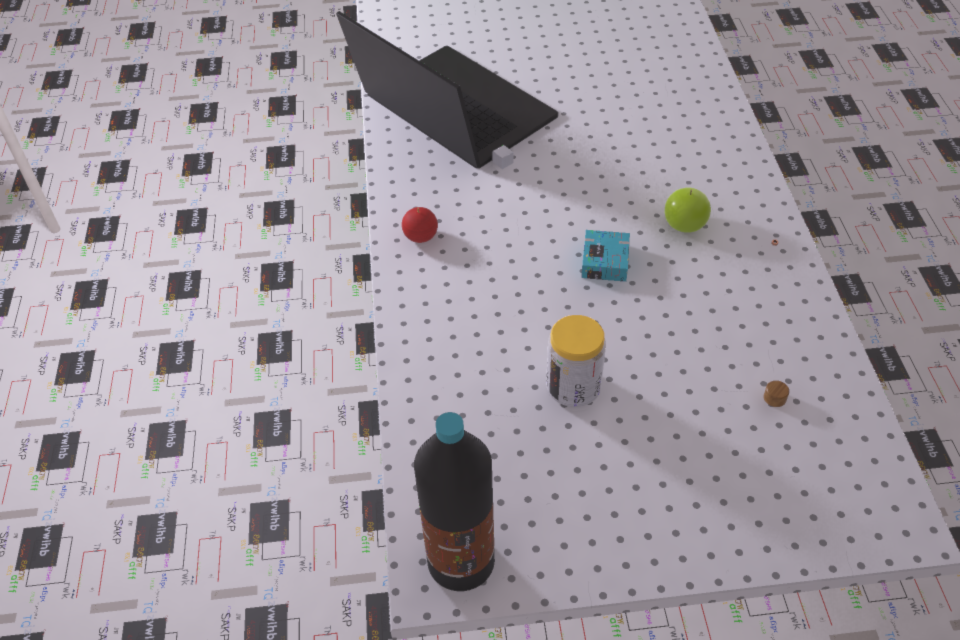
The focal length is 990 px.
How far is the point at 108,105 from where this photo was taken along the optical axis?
314.2 centimetres

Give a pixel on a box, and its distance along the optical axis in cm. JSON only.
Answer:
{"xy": [605, 255], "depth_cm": 159.1}

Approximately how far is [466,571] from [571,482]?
217 mm

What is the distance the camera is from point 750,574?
1.260 m

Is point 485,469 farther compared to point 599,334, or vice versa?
point 599,334

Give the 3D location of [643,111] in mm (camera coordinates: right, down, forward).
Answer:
(311, -397, 1877)

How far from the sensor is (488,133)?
1.826 meters

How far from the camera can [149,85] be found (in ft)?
10.517

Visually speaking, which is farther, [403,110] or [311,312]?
[311,312]

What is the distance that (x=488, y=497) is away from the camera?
1.124 metres

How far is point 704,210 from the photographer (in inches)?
63.67

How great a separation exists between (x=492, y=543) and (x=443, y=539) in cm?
9.0

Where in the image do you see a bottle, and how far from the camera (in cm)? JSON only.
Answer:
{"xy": [456, 505], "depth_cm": 109.1}

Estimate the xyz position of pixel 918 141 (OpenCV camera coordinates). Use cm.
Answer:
(130.2, -53.0, 293.1)

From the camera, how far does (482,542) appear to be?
1.181 m

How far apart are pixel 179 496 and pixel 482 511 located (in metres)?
1.283

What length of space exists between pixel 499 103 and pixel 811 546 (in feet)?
3.310

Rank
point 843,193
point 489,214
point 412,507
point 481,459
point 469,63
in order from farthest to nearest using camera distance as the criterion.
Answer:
1. point 843,193
2. point 469,63
3. point 489,214
4. point 412,507
5. point 481,459

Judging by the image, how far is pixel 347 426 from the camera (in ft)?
7.603
